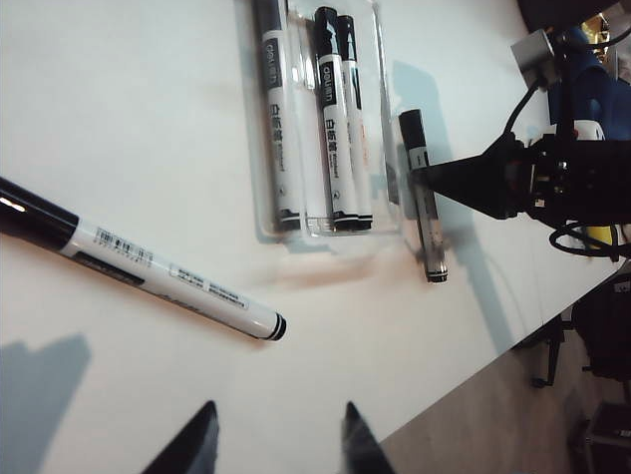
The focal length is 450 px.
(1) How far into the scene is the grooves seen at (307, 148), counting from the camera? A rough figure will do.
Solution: 26 cm.
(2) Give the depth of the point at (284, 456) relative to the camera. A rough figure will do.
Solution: 24 cm.
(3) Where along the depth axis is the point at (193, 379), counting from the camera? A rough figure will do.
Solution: 21 cm.
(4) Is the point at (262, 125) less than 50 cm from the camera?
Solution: Yep.
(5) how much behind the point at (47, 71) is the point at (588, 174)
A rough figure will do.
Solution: 12 cm.
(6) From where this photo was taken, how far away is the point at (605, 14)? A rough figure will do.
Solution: 95 cm.
